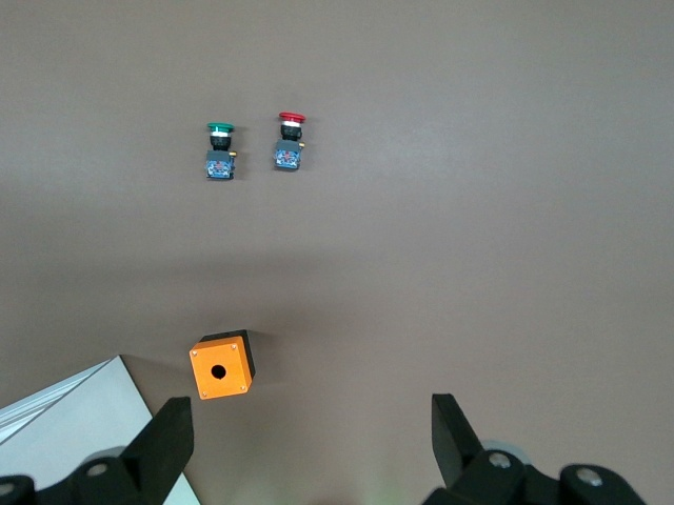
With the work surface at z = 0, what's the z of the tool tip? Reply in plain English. The fingertips are 473 mm off the work surface.
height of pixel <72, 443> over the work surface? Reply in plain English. Pixel <72, 443> is 176 mm above the work surface.
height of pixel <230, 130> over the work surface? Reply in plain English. Relative to the work surface, the height of pixel <230, 130> is 16 mm.
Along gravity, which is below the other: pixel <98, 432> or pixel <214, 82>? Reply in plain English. The one that's lower is pixel <214, 82>.
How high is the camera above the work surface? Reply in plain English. The camera is 626 mm above the work surface.
